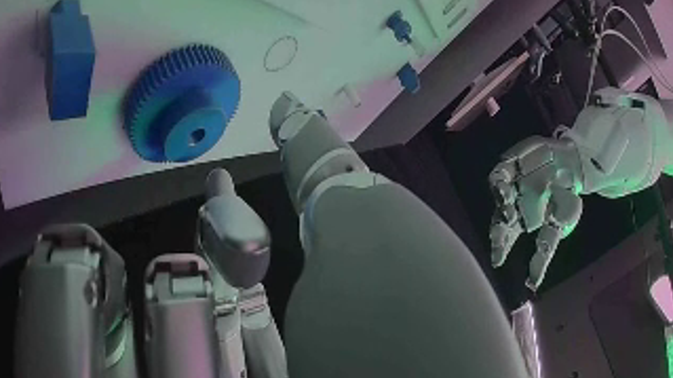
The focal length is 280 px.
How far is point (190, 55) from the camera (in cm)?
11.1
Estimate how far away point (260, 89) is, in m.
0.173
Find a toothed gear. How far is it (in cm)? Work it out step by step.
Pixel: (180, 104)
Edge pixels: (181, 49), (181, 161)
Apparent size = 161 − 49 = 112 px
Real size ≈ 4.6 cm
Distance from the camera = focal length × real size / apparent size = 280 × 4.6 / 112 = 11.5 cm
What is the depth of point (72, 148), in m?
0.110
